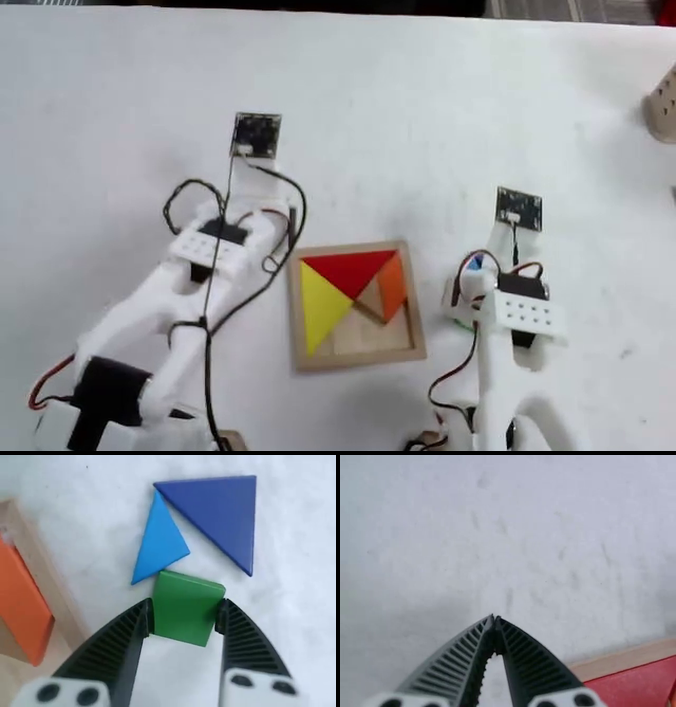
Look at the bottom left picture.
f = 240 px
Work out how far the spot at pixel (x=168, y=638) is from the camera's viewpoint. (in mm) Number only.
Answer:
132
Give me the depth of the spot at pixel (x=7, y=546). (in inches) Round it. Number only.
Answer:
5
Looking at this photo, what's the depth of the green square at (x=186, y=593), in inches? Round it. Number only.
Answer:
5
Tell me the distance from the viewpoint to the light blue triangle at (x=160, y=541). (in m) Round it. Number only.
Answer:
0.12
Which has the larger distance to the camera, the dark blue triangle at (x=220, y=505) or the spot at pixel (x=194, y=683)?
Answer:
spot at pixel (x=194, y=683)
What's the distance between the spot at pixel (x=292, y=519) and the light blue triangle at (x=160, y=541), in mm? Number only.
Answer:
66
